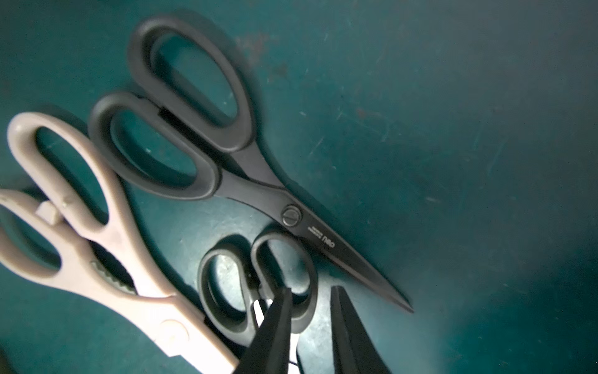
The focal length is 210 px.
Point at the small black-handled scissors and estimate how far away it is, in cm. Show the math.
Position in the image: (258, 283)
Edges: (198, 280), (314, 310)
Apparent size = √((314 − 198)² + (310 − 280)²) = 120 px
True size ≈ 6.3 cm
Distance from the camera = focal length × true size ÷ apparent size = 210 × 6.3 ÷ 120 = 11.0 cm
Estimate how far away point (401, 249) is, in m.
0.11
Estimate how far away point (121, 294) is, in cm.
11.6
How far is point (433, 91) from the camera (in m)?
0.10
